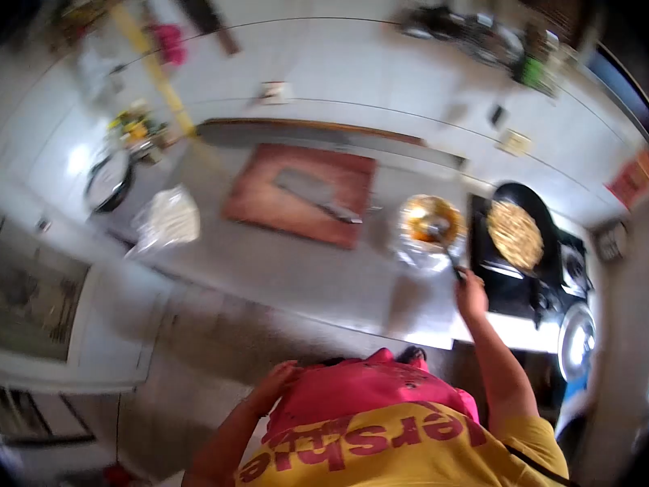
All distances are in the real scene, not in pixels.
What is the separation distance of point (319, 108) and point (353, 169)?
0.23 meters

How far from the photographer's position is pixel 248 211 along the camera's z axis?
770mm

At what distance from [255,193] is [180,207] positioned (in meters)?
0.28

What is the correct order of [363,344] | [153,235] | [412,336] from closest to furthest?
[412,336]
[153,235]
[363,344]

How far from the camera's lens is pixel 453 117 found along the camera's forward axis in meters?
0.61

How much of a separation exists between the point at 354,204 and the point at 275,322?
0.85m

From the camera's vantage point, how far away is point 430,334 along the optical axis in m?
0.60

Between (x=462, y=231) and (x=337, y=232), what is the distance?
0.34 metres

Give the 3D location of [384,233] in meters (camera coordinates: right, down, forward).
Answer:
(0.164, -0.028, 0.665)

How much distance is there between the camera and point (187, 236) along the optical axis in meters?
0.73

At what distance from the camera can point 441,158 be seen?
730 millimetres

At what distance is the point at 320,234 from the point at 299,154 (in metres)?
0.31

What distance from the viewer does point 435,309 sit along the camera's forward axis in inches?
23.96

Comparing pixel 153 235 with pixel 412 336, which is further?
pixel 153 235

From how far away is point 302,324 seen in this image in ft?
4.05

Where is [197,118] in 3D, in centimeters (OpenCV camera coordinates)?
(-51.2, -51.4, 82.6)

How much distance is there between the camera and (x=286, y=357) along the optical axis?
4.201 ft

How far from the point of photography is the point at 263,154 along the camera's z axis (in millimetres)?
837

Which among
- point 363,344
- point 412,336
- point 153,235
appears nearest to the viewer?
point 412,336

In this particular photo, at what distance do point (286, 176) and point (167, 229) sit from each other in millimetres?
440

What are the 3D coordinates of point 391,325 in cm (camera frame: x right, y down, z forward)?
(18.3, 22.0, 63.2)

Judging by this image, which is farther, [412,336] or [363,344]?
[363,344]
